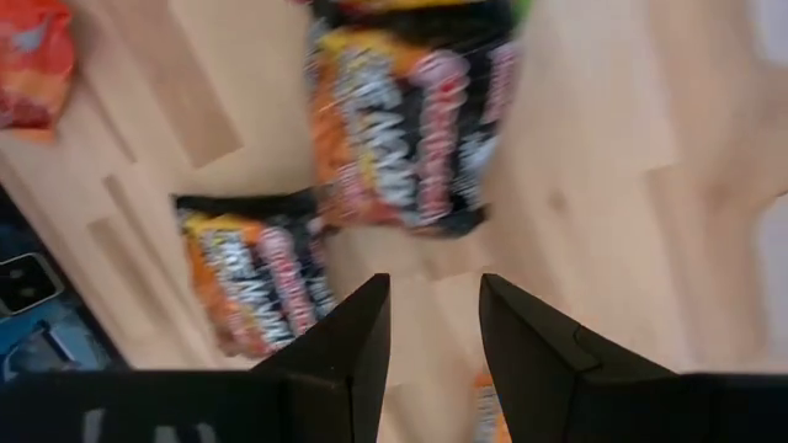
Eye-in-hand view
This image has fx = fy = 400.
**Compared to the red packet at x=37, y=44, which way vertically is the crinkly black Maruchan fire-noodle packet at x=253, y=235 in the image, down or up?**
down

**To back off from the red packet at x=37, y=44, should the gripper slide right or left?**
right

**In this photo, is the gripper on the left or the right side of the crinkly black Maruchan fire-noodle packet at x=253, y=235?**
right

